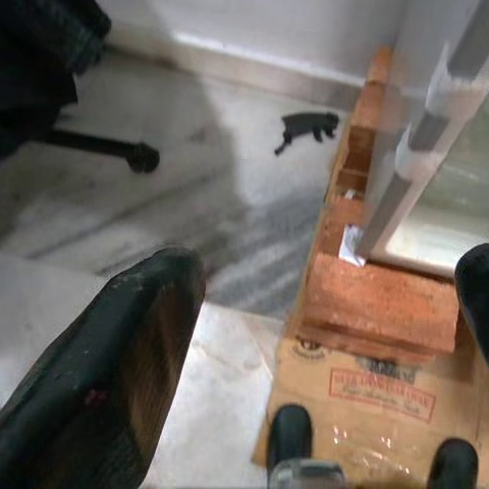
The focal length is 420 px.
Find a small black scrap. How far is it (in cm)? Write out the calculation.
Pixel: (305, 122)
Opposite edges: (283, 135), (338, 118)
Apparent span = √((338 - 283)² + (135 - 118)²) = 58 px
Physical span ≈ 12.4 cm
Depth = focal length × physical span / apparent span = 420 × 12.4 / 58 = 89.8 cm
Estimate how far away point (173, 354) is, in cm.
8.2
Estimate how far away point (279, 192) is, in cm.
80.9
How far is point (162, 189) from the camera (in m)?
0.813
